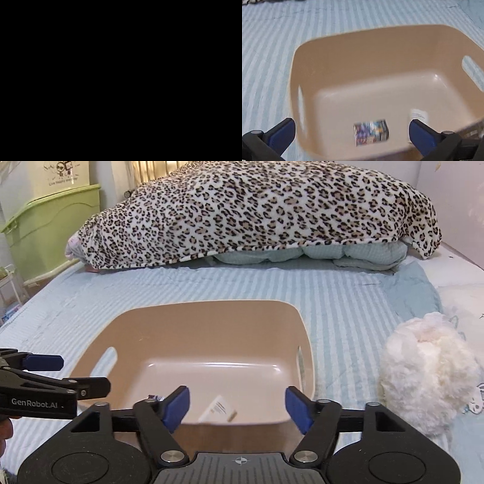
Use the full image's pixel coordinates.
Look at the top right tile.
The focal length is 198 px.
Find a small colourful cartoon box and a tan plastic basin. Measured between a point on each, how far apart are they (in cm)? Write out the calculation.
Small colourful cartoon box: at (371, 132), depth ≈ 30.3 cm
Tan plastic basin: at (342, 49), depth ≈ 32.3 cm
Gap in the image plane ≈ 14.0 cm
Depth gap = 32.3 - 30.3 = 2.0 cm
Total distance = √(gap in the image plane² + depth gap²) = √(14.0² + 2.0²) = 14.1 cm
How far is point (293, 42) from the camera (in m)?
0.47
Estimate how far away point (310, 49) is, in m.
0.30
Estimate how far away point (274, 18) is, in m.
0.56
